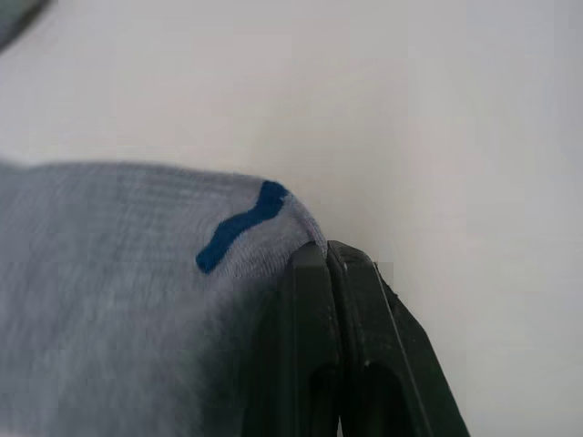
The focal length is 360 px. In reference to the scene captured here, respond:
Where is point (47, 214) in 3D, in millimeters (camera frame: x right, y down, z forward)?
(-79, -1, 114)

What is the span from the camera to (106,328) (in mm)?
94

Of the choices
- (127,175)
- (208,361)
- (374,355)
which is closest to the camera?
(374,355)

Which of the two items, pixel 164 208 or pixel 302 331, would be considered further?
pixel 164 208

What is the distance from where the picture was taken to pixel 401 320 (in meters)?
0.065

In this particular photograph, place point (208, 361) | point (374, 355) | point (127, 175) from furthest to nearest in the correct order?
point (127, 175)
point (208, 361)
point (374, 355)

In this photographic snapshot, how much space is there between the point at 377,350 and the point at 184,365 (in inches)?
1.89

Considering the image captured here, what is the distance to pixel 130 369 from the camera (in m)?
0.086

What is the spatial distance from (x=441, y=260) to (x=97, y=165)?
11.7 cm

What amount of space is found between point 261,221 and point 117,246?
0.045 metres

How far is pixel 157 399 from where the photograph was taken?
0.260 ft

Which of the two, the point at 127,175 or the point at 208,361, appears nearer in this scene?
the point at 208,361

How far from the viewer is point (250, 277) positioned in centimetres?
9.2

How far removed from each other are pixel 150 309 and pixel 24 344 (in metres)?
0.037

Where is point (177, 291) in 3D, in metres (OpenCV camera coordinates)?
(-0.031, 0.020, 0.096)

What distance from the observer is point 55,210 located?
115 millimetres

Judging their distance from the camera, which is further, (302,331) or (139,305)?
(139,305)

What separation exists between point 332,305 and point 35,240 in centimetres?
10.0

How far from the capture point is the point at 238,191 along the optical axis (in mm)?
111

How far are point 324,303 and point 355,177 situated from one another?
2.65 inches

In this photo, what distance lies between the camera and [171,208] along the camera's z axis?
11.0 cm

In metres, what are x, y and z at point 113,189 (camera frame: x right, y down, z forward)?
(-0.058, -0.009, 0.116)

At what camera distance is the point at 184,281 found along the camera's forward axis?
0.097 metres
